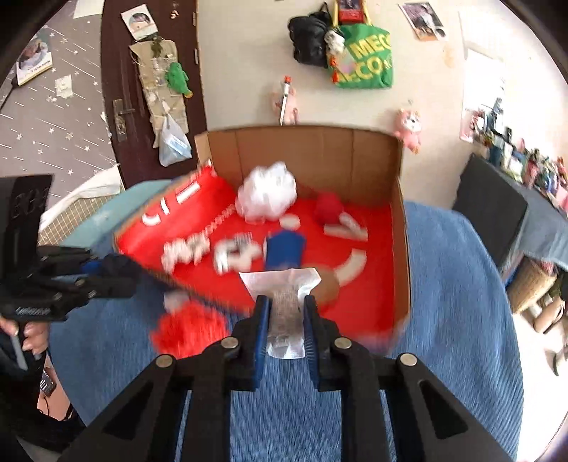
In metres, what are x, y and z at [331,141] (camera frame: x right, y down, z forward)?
(0.074, -0.165, 0.310)

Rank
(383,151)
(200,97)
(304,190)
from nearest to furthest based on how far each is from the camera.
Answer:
(383,151)
(304,190)
(200,97)

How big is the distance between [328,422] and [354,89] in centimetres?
134.6

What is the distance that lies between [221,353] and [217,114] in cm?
170.7

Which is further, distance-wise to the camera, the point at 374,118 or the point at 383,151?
the point at 374,118

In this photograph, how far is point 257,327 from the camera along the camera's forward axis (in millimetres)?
87

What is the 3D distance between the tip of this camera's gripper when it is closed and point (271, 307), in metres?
0.012

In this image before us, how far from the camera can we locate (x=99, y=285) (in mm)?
121

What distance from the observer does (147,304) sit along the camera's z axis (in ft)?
0.743

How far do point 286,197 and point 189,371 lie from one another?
28.9 centimetres

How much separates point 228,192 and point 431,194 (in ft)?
4.184

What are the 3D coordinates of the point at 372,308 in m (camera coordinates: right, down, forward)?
(0.089, 0.062, 0.201)

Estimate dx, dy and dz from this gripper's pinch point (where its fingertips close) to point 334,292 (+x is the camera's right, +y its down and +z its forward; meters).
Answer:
(0.050, 0.011, 0.088)

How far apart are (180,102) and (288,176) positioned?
1.328 metres

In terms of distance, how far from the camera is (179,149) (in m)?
1.099

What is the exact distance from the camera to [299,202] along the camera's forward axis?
38.4 cm

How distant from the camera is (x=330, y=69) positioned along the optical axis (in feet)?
2.689

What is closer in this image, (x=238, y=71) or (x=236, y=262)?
(x=236, y=262)

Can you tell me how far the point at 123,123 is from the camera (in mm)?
812

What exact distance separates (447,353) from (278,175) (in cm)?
32.7

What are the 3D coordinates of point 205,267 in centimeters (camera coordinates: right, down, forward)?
(-10.1, 2.7, 26.6)

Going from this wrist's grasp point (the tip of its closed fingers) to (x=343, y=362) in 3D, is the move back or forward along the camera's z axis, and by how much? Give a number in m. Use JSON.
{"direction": "back", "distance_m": 0.059}

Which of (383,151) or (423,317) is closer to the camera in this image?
(423,317)

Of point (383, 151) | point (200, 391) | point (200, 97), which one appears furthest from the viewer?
point (200, 97)

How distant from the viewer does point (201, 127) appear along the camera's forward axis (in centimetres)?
138.4

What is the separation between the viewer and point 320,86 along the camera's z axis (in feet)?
3.285

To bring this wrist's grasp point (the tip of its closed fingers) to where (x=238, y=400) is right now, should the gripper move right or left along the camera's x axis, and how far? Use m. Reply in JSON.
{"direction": "left", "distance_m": 0.039}
